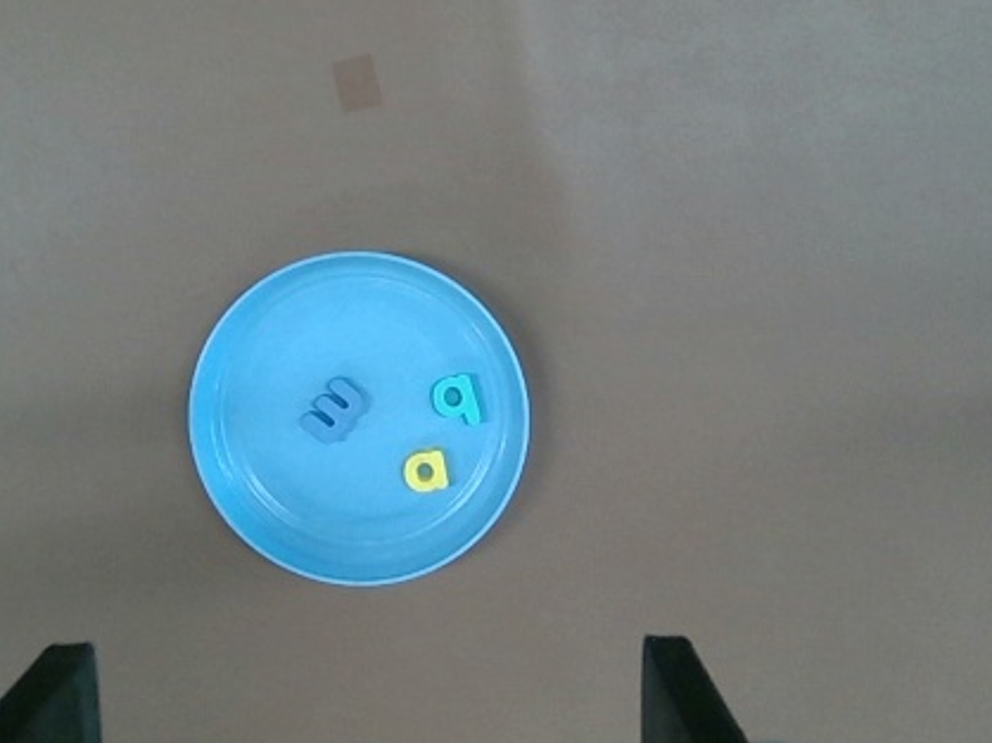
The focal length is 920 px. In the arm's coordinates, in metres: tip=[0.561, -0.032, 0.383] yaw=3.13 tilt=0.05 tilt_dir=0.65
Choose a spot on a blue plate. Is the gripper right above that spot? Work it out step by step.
Blue plate: pixel (276, 492)
Where the gripper would land: (440, 337)
Gap right in the image ≈ -0.101 m
Gap up in the image ≈ -0.093 m
Image right, in the arm's axes = (cos(yaw), sin(yaw)) = (cos(3.13), sin(3.13)) = (-1.000, 0.012)
Image up, in the arm's axes = (-sin(yaw), cos(yaw)) = (-0.012, -1.000)
Move = gap right × image right + gap up × image up = -0.101 × (-1.000, 0.012) + (-0.093) × (-0.012, -1.000) = (0.102, 0.092) m
Target = tip + move = (0.561, -0.032) + (0.102, 0.092) = (0.663, 0.060) m
Distance to move = √(0.102² + 0.092²) = 0.137 m
Lined up (within 0.02 m)? 0.137 ≥ 0.02, so no
